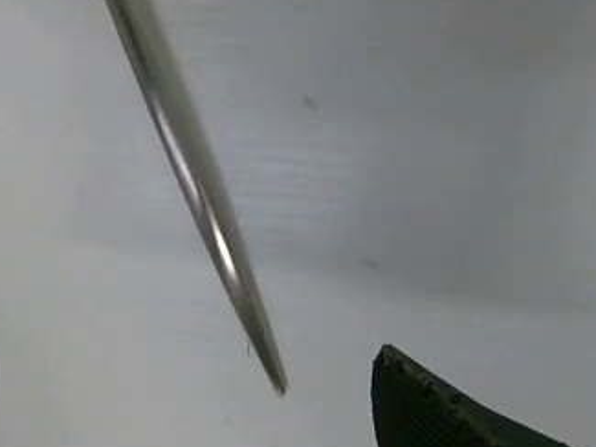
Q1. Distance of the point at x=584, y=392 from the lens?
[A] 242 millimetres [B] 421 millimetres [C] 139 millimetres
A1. A

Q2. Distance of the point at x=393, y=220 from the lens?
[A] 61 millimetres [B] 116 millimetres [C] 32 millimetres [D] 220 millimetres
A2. D

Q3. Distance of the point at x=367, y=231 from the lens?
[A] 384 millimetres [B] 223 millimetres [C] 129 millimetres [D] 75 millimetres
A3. B

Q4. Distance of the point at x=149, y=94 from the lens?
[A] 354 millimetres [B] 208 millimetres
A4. B

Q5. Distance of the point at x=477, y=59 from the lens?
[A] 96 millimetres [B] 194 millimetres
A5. B

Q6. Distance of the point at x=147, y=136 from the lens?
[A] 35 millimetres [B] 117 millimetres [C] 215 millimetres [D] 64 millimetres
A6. C

